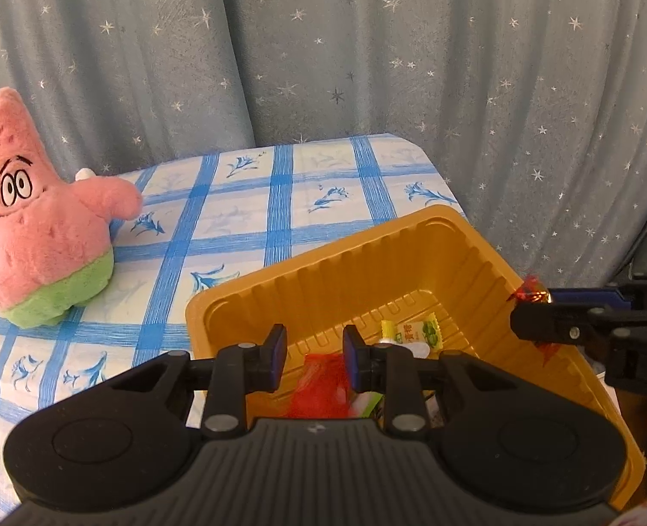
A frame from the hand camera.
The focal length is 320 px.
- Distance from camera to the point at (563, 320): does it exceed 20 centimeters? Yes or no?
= No
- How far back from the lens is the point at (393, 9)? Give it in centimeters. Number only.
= 36.1
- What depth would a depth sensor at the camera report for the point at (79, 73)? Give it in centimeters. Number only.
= 37.5
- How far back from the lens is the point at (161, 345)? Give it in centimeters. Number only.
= 25.2
